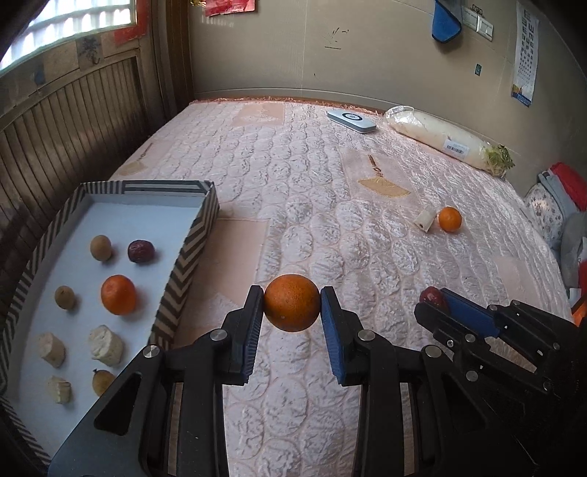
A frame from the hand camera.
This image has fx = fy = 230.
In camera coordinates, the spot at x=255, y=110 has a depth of 43.4 cm.
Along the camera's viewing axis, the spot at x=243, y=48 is 51.5 cm out.
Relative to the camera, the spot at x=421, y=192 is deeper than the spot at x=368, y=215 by 4.1 cm.
